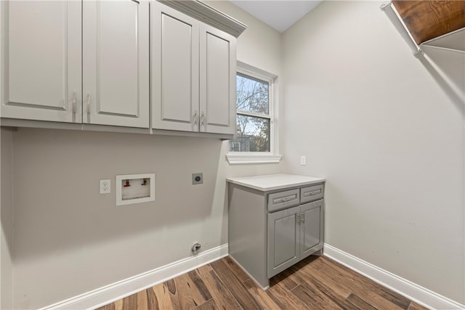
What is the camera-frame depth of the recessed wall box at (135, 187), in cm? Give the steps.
Edges: (115, 189), (155, 189)
Physical size parallel to the image plane ≈ 34.8 cm
Size in the image = 155 - 115 = 40 px
Focal length ≈ 170 px
Distance from the camera = focal length · physical size / size in the image = 170 · 34.8 / 40 = 147.9 cm
